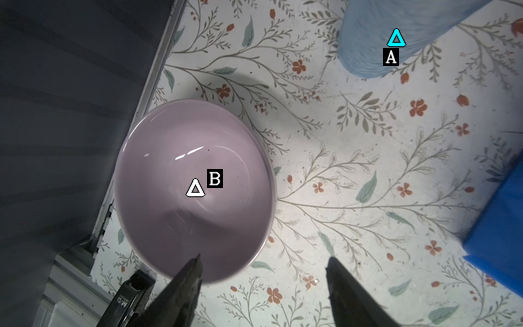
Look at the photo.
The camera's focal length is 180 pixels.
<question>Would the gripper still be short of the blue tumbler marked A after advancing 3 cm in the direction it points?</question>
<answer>yes</answer>
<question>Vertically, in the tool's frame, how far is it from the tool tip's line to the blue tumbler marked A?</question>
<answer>10.3 cm up</answer>
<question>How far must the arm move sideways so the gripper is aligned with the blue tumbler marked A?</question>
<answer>9.0 cm to the right</answer>
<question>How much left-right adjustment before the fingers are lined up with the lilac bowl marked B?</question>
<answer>8.2 cm to the left</answer>
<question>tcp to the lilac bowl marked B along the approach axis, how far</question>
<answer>13.6 cm</answer>
